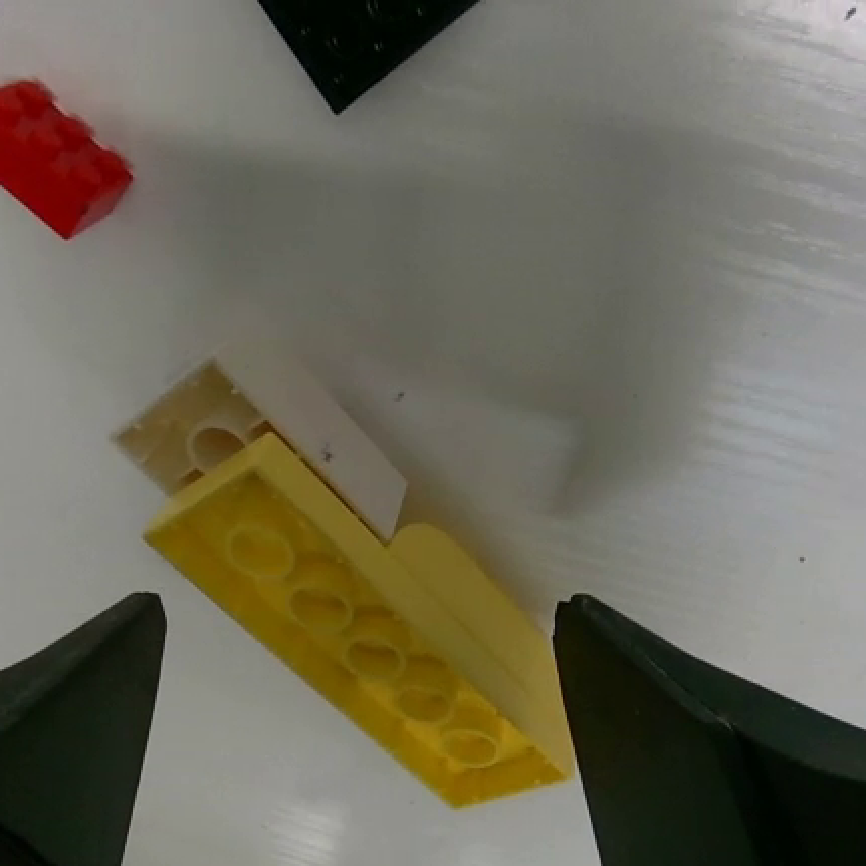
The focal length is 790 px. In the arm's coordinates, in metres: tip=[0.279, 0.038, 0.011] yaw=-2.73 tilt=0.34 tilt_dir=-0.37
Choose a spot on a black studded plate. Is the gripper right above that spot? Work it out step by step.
Black studded plate: pixel (350, 41)
Where the gripper would land: (357, 606)
Error right in the image: about -0.006 m
Error up in the image: about 0.091 m
Image right, in the arm's axes = (cos(yaw), sin(yaw)) = (cos(-2.73), sin(-2.73)) = (-0.916, -0.400)
Image up, in the arm's axes = (-sin(yaw), cos(yaw)) = (0.400, -0.916)
Move = error right * image right + error up * image up = -0.006 * (-0.916, -0.400) + 0.091 * (0.400, -0.916) = (0.042, -0.081) m
Goal = tip + move = (0.279, 0.038) + (0.042, -0.081) = (0.321, -0.043) m
Distance to move = sqrt(0.042^2 + (-0.081)^2) = 0.091 m
Lined up (within 0.02 m)? 0.091 >= 0.02, so no
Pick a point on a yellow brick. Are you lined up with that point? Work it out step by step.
Yellow brick: pixel (266, 541)
Where the gripper would land: (357, 606)
Error right in the image: about -0.016 m
Error up in the image: about 0.014 m
Image right, in the arm's axes = (cos(yaw), sin(yaw)) = (cos(-2.73), sin(-2.73)) = (-0.916, -0.400)
Image up, in the arm's axes = (-sin(yaw), cos(yaw)) = (0.400, -0.916)
Move = error right * image right + error up * image up = -0.016 * (-0.916, -0.400) + 0.014 * (0.400, -0.916) = (0.020, -0.006) m
Goal = tip + move = (0.279, 0.038) + (0.020, -0.006) = (0.299, 0.032) m
Distance to move = sqrt(0.020^2 + (-0.006)^2) = 0.021 m
Lined up (within 0.02 m)? 0.021 >= 0.02, so no
